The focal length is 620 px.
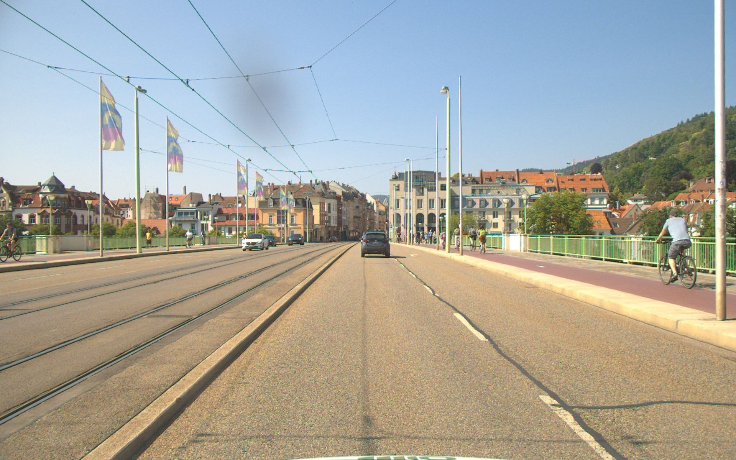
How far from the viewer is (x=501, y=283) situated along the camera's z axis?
18.4 meters

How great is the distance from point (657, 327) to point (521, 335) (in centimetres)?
274

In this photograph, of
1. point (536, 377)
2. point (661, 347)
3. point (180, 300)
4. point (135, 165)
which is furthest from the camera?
point (135, 165)

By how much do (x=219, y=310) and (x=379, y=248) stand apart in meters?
25.2

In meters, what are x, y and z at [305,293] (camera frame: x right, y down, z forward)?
(-1.63, 1.51, 14.69)

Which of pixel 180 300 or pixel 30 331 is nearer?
pixel 30 331

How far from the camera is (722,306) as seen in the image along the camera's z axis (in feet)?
35.7

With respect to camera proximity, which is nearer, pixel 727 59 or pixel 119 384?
pixel 119 384

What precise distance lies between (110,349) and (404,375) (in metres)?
3.58

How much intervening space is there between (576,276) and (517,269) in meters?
4.02

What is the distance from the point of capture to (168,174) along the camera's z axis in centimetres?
4792

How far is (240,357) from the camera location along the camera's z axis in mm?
7316

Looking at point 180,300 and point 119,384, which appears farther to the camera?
point 180,300

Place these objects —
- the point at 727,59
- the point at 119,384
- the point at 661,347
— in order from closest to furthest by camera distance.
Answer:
the point at 119,384, the point at 661,347, the point at 727,59

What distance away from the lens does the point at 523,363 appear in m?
7.25

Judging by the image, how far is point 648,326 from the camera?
33.4ft

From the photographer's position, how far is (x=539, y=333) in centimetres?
935

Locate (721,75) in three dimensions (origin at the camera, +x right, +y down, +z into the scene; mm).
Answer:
(5444, -2253, 9701)

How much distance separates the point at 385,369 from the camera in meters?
6.91

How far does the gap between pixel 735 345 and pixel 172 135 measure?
149 ft

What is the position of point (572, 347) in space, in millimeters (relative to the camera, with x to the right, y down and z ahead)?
(2639, 1538, 8241)

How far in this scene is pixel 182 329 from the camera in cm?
881

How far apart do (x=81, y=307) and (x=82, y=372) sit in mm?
5744
